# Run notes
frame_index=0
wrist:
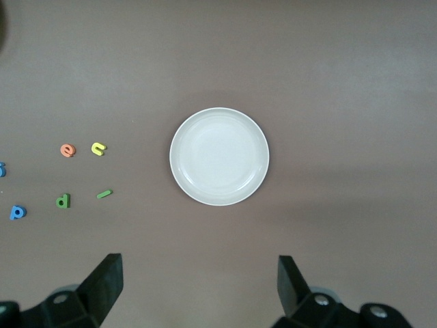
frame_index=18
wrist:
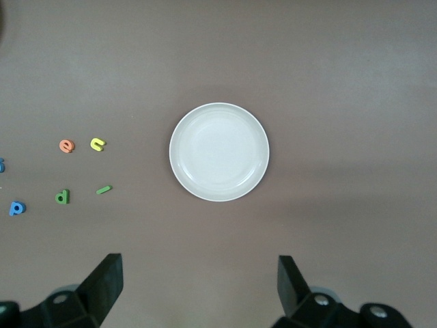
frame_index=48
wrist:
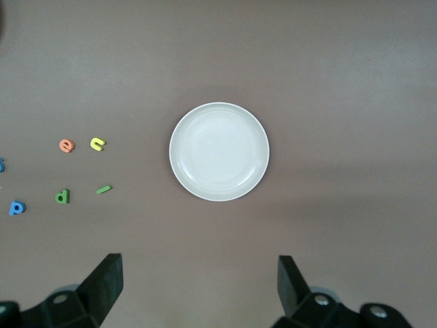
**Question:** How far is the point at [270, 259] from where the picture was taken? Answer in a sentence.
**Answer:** The point at [270, 259] sits about 23.4 inches away.

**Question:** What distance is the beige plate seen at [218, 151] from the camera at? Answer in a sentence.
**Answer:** The beige plate seen at [218, 151] sits about 21.4 inches away.

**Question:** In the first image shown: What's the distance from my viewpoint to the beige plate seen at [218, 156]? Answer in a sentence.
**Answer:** I'd estimate 21.5 inches.

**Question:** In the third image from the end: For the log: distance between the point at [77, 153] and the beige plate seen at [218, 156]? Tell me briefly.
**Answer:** Roughly 11.7 inches in a straight line.

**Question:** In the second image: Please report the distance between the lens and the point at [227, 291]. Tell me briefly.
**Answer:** Depth: 24.0 inches.

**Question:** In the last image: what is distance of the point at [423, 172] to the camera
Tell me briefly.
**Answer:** Estimated at 21.8 inches.

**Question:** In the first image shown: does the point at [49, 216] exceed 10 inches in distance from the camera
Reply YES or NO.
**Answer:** YES.

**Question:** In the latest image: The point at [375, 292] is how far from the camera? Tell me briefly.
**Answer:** Maybe 23.9 inches.

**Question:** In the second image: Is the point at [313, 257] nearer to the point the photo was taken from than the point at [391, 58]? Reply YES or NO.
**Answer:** NO.

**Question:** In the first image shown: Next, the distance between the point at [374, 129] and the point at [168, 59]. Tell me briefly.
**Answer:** Best guess: 17.3 inches.

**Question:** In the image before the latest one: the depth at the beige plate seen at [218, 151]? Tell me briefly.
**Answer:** Estimated at 21.4 inches.

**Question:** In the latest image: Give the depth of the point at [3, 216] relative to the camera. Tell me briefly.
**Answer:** 22.8 inches from the camera.

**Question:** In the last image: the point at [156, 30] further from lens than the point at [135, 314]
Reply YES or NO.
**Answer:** NO.

